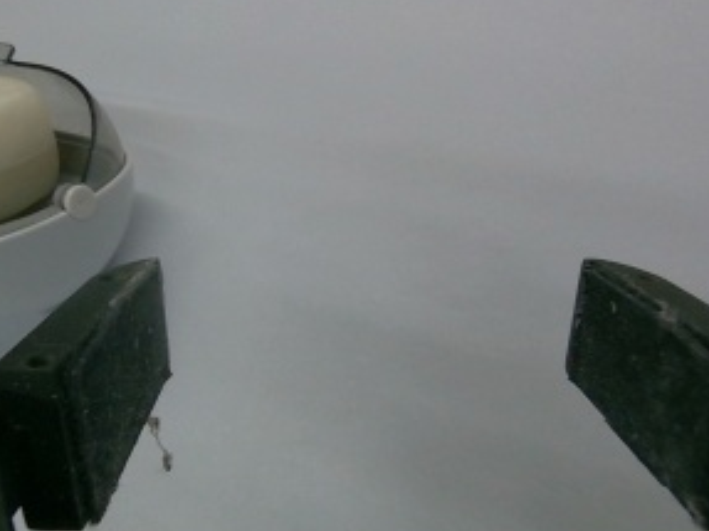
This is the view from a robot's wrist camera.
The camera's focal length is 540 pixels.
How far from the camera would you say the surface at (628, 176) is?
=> About 0.177 meters.
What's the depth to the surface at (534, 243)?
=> About 0.170 meters.
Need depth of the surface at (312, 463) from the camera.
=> About 0.147 meters.
